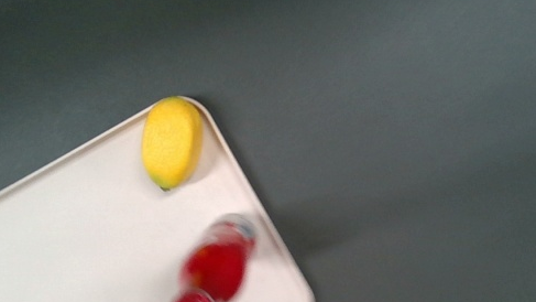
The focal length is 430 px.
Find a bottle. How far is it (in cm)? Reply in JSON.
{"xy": [212, 272], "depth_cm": 29.5}
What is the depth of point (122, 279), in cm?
43.4
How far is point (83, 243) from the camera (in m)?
0.42
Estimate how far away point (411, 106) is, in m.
0.41
